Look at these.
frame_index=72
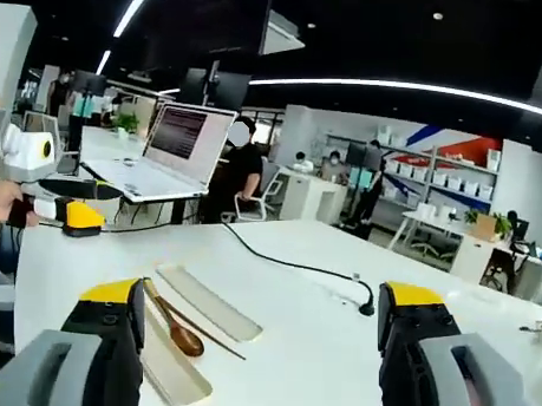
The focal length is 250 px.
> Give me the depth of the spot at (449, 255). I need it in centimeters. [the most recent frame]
332.5
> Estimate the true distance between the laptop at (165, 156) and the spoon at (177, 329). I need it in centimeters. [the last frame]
60.5
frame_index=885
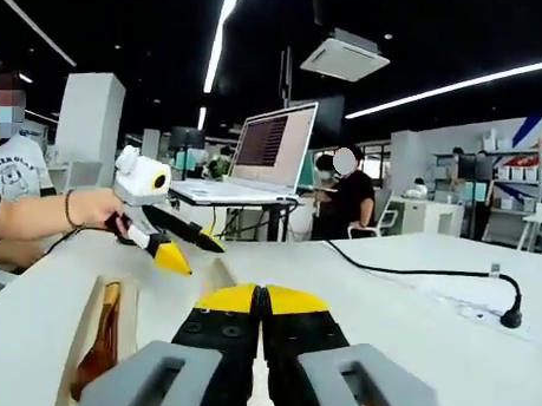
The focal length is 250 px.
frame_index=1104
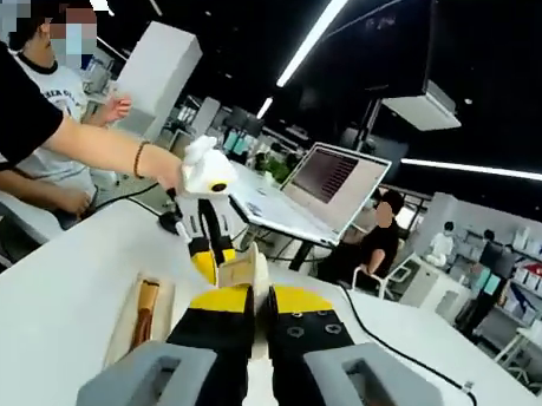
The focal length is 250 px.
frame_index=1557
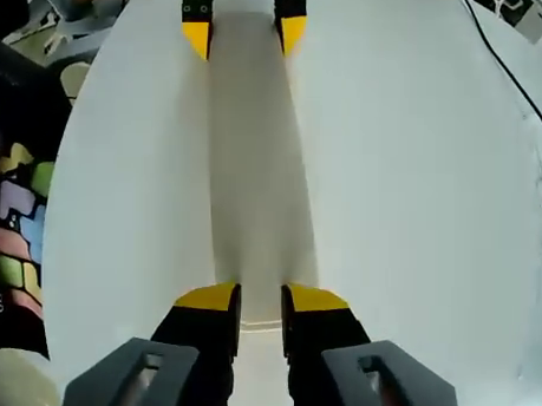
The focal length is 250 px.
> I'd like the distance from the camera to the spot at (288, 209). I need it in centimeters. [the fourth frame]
13.3
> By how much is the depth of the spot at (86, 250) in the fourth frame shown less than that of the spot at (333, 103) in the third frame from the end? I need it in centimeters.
167.8
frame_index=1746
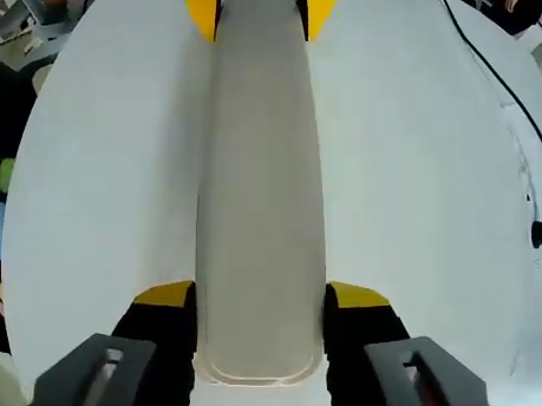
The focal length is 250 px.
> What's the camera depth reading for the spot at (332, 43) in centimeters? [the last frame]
19.7
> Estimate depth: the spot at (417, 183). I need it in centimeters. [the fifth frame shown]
17.5
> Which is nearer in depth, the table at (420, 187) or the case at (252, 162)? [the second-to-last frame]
case
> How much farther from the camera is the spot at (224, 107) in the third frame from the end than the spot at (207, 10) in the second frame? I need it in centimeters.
312.0
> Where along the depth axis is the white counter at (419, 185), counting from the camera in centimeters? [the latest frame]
17.5
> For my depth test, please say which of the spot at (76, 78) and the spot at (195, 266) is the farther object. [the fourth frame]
spot at (76, 78)
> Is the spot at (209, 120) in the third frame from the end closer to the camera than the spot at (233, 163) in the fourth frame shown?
No.
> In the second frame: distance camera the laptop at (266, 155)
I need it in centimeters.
70.3
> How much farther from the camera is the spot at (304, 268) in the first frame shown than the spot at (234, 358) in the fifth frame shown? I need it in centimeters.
50.5
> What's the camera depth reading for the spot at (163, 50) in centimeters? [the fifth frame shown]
17.5
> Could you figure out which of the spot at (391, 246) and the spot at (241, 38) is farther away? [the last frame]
spot at (391, 246)
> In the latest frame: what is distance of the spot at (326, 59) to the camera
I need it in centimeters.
19.1
